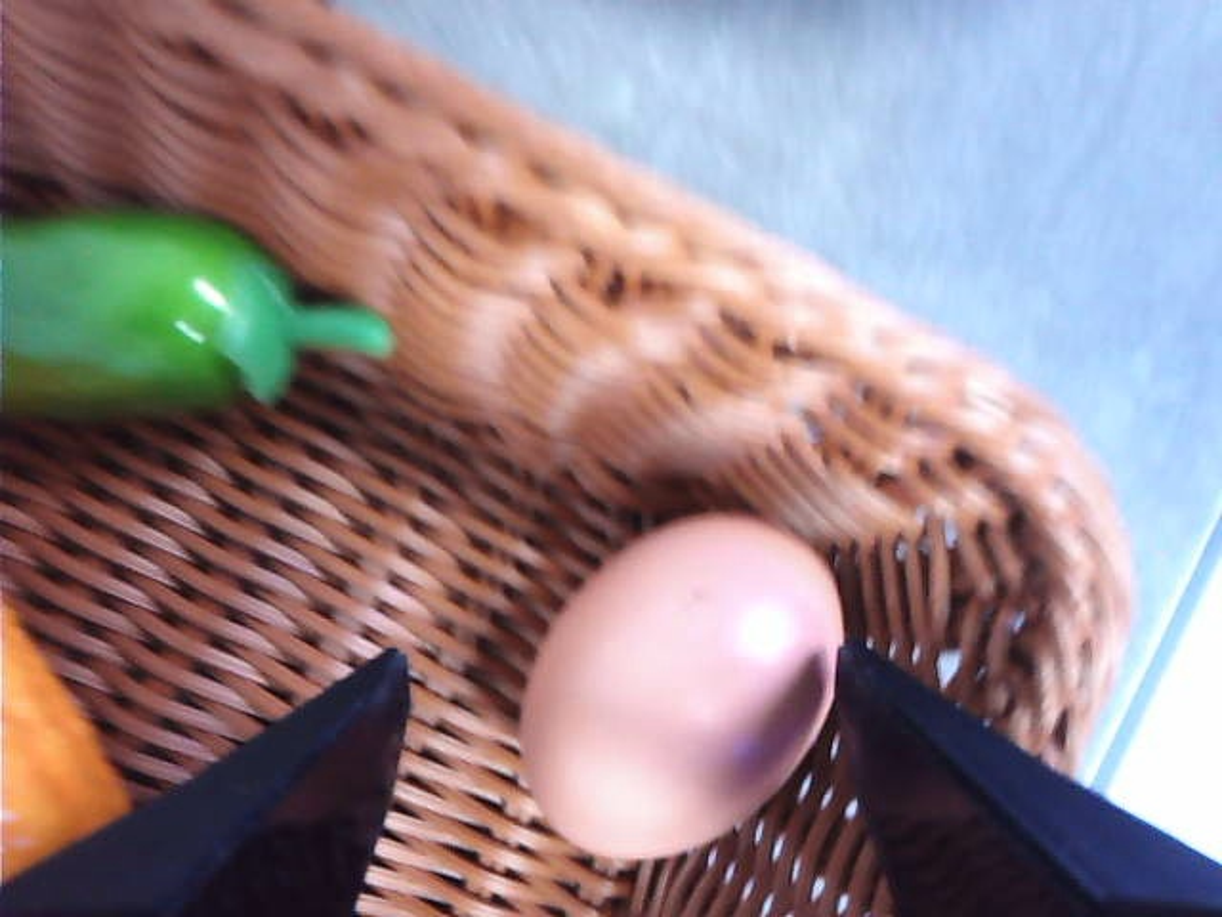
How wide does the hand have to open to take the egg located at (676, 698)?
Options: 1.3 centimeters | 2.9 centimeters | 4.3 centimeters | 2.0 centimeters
4.3 centimeters
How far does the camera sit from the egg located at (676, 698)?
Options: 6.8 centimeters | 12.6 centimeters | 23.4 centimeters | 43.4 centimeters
12.6 centimeters
